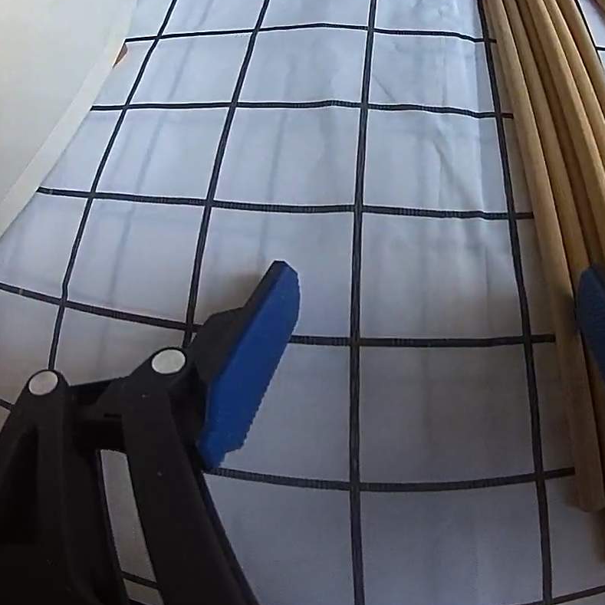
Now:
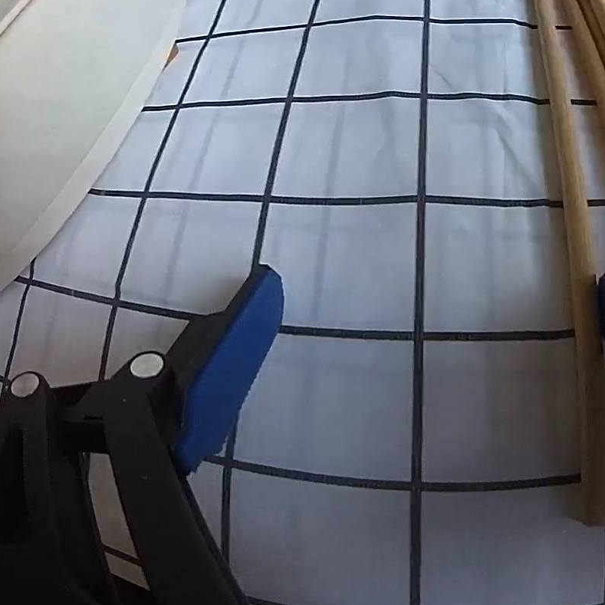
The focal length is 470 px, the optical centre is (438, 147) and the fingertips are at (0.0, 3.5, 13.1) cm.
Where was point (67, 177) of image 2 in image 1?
[18, 173]
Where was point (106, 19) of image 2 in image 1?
[59, 17]
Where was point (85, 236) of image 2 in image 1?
[33, 235]
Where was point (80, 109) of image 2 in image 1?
[34, 103]
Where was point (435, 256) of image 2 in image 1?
[371, 264]
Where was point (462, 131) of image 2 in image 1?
[401, 142]
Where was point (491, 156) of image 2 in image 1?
[427, 168]
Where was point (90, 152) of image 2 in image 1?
[41, 149]
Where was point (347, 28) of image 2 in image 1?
[293, 35]
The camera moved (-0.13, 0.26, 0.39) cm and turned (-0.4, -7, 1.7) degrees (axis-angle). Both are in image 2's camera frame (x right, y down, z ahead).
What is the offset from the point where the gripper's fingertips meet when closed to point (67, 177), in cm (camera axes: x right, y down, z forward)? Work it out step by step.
In image 1: (18, 173)
Lens distortion: too large to triangulate
Depth ≈ 11.6 cm
Right of the camera ≈ -11.9 cm
Down from the camera ≈ 1.0 cm
From the fingertips = (right, down, depth) - fingertips = (-11.9, 1.0, 11.6) - (0.0, 3.5, 13.1) = (-11.9, -2.5, -1.5) cm
Between the fingers? no
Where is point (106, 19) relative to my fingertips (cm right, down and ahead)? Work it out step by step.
In image 1: (59, 17)
Lens distortion: too large to triangulate
Depth ≈ 11.2 cm
Right of the camera ≈ -10.0 cm
Down from the camera ≈ -3.9 cm
From the fingertips = (right, down, depth) - fingertips = (-10.0, -3.9, 11.2) - (0.0, 3.5, 13.1) = (-10.0, -7.4, -1.9) cm
Between the fingers? no
